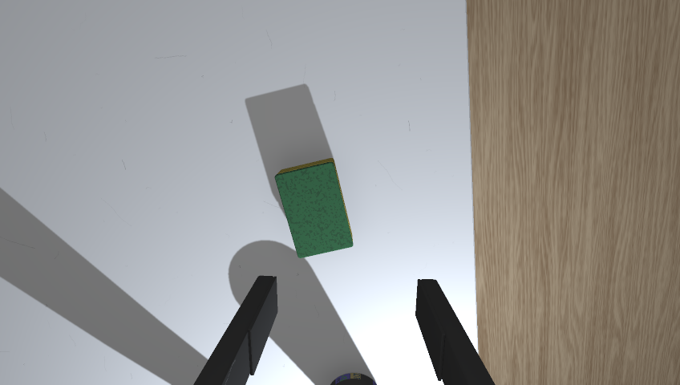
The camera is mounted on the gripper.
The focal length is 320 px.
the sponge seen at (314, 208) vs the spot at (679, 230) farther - The spot at (679, 230).
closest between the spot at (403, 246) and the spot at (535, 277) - The spot at (403, 246).
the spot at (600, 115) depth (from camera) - 41.7 inches.
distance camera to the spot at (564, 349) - 50.6 inches.
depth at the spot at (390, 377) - 18.1 inches.
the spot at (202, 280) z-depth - 16.6 inches.
